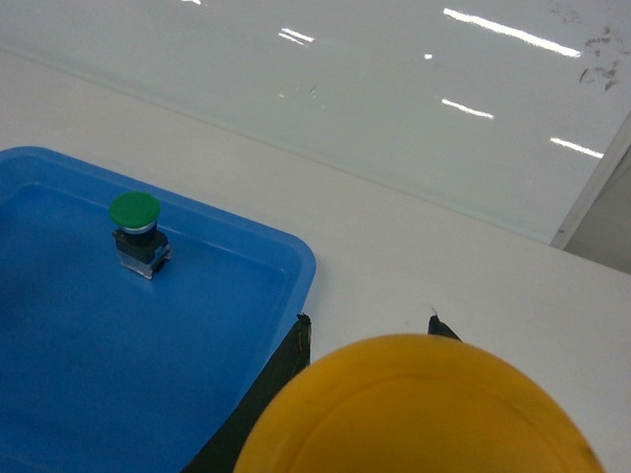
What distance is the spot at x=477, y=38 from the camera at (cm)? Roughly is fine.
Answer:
46 cm
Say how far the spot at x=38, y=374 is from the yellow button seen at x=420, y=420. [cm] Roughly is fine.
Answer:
34 cm
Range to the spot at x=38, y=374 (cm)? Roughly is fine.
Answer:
31 cm
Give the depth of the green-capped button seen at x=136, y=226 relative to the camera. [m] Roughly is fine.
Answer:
0.32 m
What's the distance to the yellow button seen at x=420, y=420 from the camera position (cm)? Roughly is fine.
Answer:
6 cm
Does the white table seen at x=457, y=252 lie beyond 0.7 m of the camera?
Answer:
no
